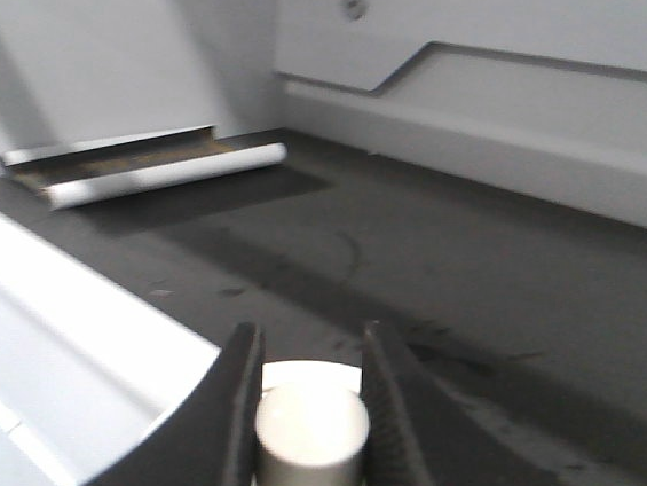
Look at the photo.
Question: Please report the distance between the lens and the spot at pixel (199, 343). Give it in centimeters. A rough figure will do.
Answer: 48 centimeters

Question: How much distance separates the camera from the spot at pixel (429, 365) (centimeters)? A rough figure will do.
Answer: 52 centimeters

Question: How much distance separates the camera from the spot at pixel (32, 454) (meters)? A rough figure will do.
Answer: 0.67 meters

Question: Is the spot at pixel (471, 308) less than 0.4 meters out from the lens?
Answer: No

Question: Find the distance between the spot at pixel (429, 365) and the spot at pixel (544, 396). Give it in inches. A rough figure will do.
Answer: 4 inches

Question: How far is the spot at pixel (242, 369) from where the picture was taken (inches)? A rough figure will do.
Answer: 4 inches

